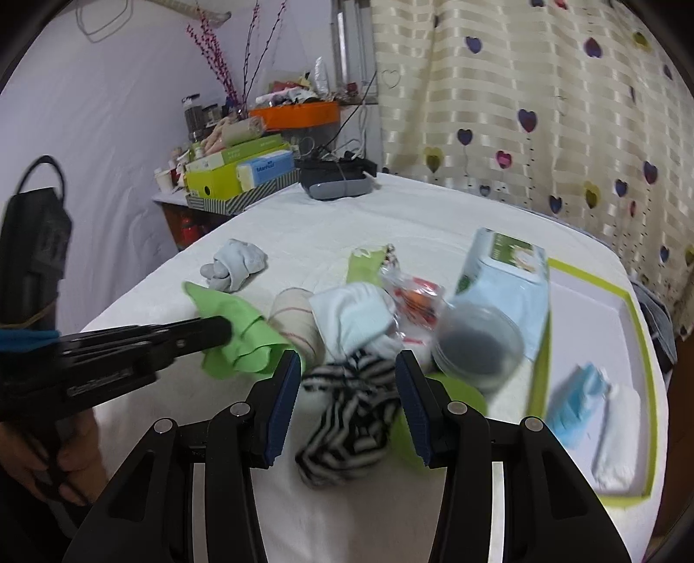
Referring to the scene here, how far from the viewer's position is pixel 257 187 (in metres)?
0.564

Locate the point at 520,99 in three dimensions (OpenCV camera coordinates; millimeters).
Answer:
(450, -489, 438)

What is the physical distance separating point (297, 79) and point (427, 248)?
793 millimetres

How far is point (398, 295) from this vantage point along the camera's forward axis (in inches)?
8.30

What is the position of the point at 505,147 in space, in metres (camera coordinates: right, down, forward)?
(0.420, -0.377, 0.535)

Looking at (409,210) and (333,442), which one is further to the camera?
(409,210)

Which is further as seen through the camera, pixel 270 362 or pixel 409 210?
pixel 409 210

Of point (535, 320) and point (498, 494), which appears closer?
point (498, 494)

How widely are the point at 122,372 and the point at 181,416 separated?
5.74 inches

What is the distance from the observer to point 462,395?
0.134 meters

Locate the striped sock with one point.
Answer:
[347,416]

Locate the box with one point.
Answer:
(642, 381)

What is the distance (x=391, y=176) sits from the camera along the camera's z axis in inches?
23.49

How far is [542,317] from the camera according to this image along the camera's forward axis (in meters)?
0.181

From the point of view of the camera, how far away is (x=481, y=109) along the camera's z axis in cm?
49.4

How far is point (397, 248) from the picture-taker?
14.13 inches

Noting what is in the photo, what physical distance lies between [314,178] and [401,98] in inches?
12.88

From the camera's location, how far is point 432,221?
0.416m

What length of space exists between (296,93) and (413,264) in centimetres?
70.8
